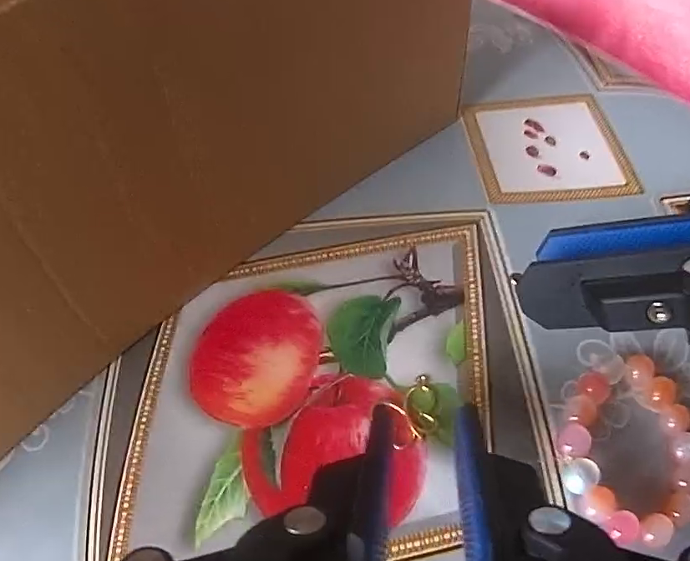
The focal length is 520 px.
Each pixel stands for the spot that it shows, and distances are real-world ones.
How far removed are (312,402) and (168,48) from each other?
10.1cm

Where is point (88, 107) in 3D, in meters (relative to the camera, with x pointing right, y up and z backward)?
(-0.058, 0.039, -0.101)

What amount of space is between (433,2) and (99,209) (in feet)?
0.41

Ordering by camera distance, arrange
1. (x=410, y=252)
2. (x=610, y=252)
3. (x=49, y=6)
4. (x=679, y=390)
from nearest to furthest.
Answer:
(x=49, y=6), (x=610, y=252), (x=679, y=390), (x=410, y=252)

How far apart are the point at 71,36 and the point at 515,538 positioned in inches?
4.96

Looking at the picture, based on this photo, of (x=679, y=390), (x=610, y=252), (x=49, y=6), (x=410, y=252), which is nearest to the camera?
(x=49, y=6)

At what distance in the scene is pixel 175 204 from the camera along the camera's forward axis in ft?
0.45

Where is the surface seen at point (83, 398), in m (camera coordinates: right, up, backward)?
(-0.086, -0.036, -0.148)

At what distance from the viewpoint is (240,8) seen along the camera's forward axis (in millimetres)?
113

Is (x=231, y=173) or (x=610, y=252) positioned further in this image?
(x=231, y=173)

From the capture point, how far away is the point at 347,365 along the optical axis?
0.490 ft

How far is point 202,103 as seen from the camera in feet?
0.41

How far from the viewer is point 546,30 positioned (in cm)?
26.9

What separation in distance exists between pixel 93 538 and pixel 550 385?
0.14m

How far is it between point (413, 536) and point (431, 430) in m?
0.03

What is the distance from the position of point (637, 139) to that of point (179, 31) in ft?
0.66

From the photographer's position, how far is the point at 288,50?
133 mm

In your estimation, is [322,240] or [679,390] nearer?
[679,390]

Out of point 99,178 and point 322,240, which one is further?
point 322,240

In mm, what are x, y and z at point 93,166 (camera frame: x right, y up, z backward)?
(-61, 27, -112)

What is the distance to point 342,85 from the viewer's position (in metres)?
0.16

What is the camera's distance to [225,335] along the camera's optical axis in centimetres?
15.9

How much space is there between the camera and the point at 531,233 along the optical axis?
17.6 cm
